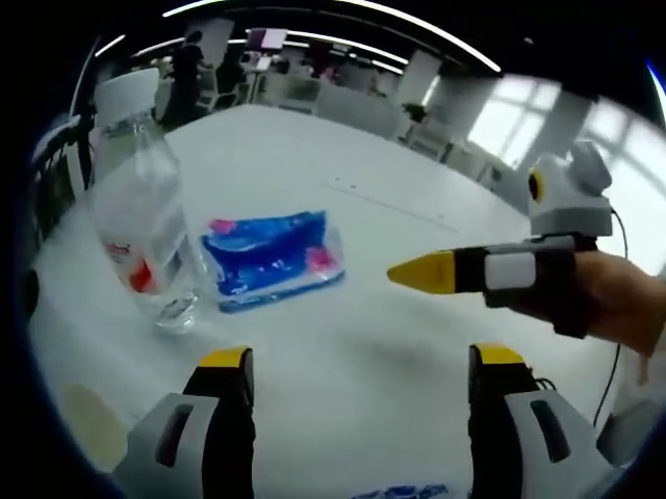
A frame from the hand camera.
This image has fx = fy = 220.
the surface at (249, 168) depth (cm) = 32.9
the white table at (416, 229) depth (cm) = 36.7
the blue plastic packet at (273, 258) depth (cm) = 20.2
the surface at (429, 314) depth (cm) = 24.0
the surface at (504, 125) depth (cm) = 250.0
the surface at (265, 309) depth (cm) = 17.9
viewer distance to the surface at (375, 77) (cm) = 185.1
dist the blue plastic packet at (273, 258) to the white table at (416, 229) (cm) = 25.2
